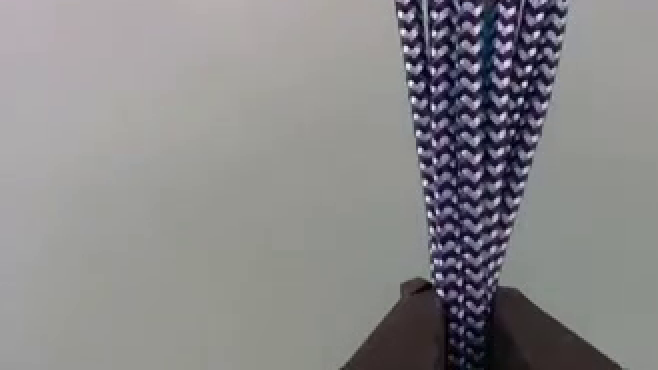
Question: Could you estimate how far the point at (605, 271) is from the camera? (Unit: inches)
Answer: I'd estimate 8 inches.

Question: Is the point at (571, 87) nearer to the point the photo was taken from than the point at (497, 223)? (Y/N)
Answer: N

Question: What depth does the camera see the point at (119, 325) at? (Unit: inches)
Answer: About 9 inches.

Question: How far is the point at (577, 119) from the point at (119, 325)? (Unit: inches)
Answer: roughly 7 inches

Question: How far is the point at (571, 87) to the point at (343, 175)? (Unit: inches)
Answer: It's about 3 inches.

